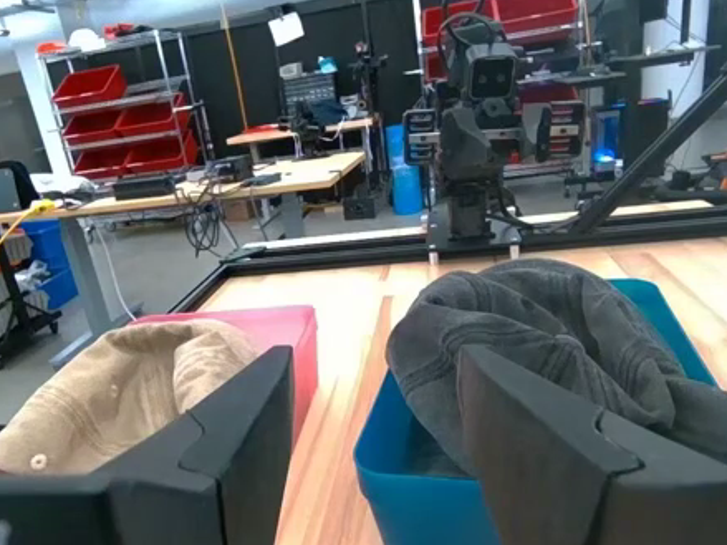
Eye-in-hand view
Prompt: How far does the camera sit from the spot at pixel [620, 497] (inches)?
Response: 2.3 in

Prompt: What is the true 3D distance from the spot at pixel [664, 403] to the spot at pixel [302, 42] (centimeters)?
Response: 424.8 cm

